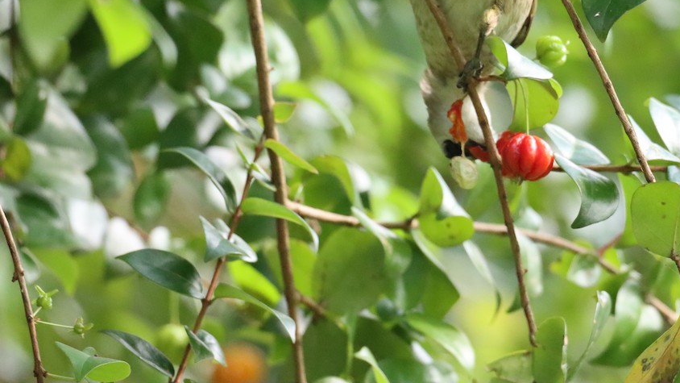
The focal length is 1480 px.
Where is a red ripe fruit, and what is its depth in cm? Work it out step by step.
Location: (524, 156)
Endpoints: (497, 142), (552, 168)
Span in the image = sqrt((552 - 497)^2 + (168 - 142)^2) = 61 px
Real span ≈ 2.6 cm
Distance = focal length * real span / span in the image = 1480 * 2.6 / 61 = 63.1 cm
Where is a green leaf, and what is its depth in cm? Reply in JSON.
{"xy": [52, 1], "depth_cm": 68.7}
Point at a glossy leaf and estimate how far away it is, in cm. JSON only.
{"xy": [678, 218], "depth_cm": 56.2}
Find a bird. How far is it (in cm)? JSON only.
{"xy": [474, 2], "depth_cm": 77.8}
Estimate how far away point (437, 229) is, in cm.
66.5
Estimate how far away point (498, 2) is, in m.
0.775
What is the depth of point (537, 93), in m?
0.637
